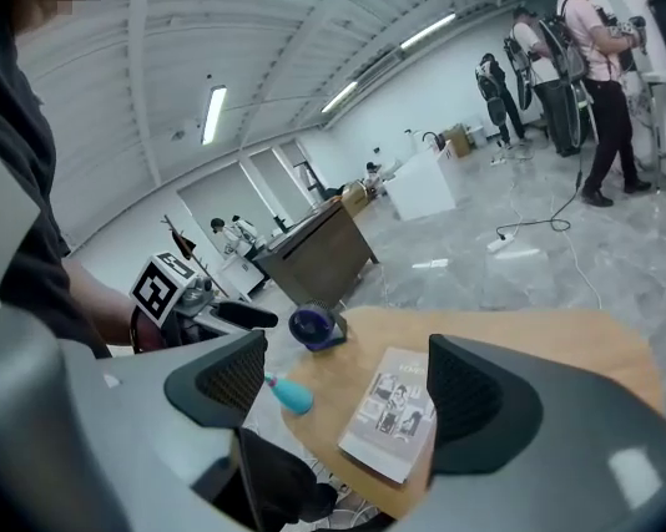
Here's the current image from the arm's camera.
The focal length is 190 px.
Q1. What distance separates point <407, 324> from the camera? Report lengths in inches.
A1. It's roughly 21.2 in from the lens.

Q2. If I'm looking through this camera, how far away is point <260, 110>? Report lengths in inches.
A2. That's 98.5 in.

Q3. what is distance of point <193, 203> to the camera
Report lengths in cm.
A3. Its depth is about 315.2 cm.

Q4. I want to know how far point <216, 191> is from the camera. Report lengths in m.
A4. 3.435 m, roughly.

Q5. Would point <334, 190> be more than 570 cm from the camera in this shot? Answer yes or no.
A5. No.

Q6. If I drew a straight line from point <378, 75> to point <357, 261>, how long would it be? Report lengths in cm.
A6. I'd say 439.6 cm.

